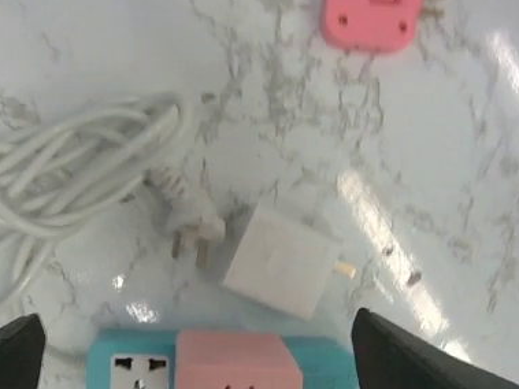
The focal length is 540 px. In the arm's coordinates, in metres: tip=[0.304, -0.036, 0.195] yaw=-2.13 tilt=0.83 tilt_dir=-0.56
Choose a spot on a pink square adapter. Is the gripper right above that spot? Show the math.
Pink square adapter: at (238, 380)
Where the gripper would land: (201, 274)
Gap right in the image: about 0.018 m
Gap up in the image: about -0.042 m
Image right, in the arm's axes = (cos(yaw), sin(yaw)) = (cos(-2.13), sin(-2.13)) = (-0.531, -0.848)
Image up, in the arm's axes = (-sin(yaw), cos(yaw)) = (0.848, -0.531)
Move = gap right * image right + gap up * image up = 0.018 * (-0.531, -0.848) + (-0.042) * (0.848, -0.531) = (-0.045, 0.007) m
New position = tip + move = (0.304, -0.036) + (-0.045, 0.007) = (0.259, -0.029) m
Length of the move = sqrt((-0.045)^2 + 0.007^2) = 0.046 m
Lined up (within 0.02 m)? 0.046 >= 0.02, so no
